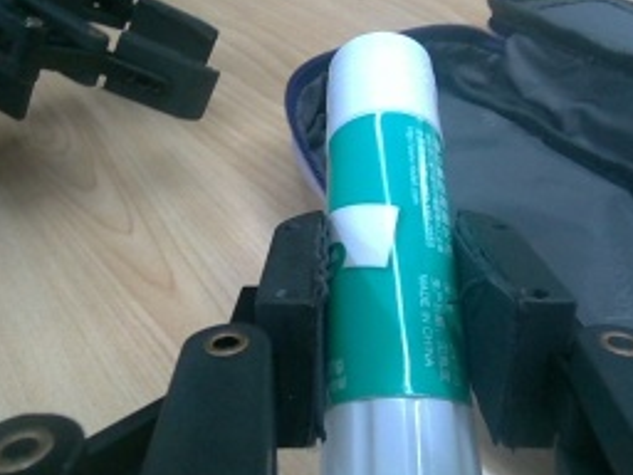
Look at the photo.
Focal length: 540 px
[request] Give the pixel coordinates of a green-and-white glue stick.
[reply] (391, 263)
